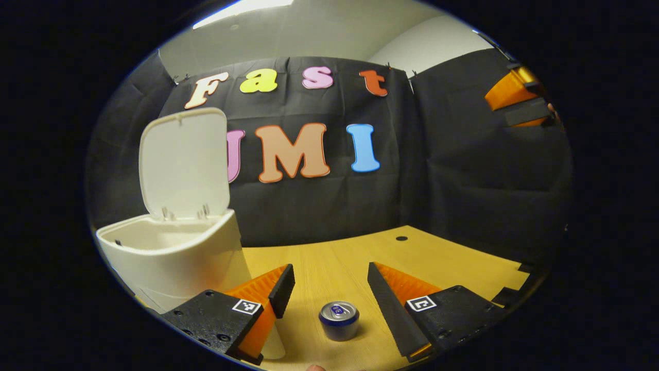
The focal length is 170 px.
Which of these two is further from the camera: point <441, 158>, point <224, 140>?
point <441, 158>

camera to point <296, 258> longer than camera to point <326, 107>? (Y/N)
N

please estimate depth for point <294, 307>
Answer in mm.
269 millimeters

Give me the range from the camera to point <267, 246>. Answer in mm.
705 millimeters

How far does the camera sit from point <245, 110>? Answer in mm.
681 millimeters

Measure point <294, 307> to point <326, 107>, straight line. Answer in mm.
924 millimeters

